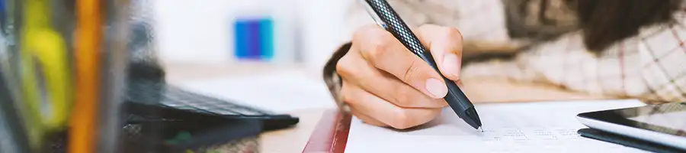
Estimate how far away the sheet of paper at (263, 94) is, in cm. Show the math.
Endpoints: (182, 88), (318, 80)
Real size ≈ 14.6 cm
Size in pixels = √((318 − 182)² + (88 − 80)²) = 136 px
Focal length ≈ 570 px
Distance from the camera = focal length × real size ÷ size in pixels = 570 × 14.6 ÷ 136 = 61.2 cm
